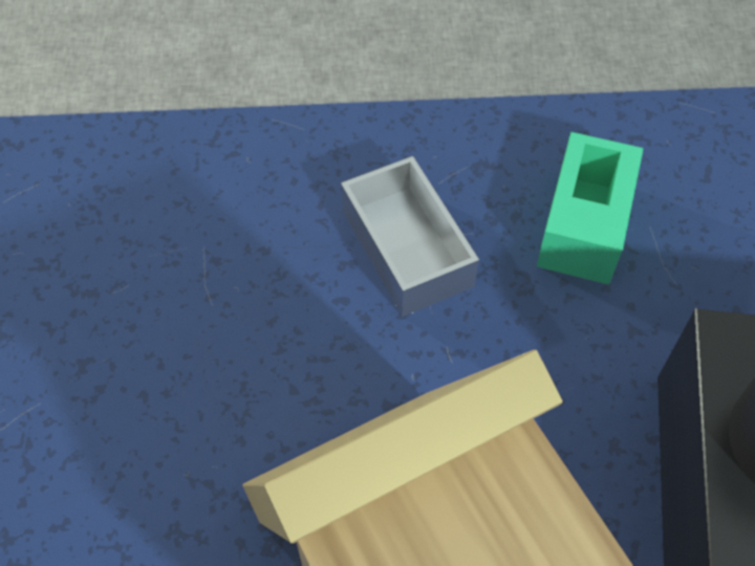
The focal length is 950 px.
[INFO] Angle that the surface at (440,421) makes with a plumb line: 67 deg
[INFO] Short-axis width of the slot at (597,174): 1.8 cm
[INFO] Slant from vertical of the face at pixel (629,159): 90 deg
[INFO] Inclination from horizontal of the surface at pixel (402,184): 89 deg
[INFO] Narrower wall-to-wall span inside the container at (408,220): 3.4 cm
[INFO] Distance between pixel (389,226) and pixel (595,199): 10.5 cm
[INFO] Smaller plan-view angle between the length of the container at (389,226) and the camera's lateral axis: 65 deg
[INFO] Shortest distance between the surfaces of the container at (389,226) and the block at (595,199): 3.3 cm
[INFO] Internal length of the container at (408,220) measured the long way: 6.3 cm
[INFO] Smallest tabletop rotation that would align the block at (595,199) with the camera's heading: 17 deg
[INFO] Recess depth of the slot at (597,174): 2.8 cm
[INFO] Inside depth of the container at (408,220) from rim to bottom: 2.1 cm
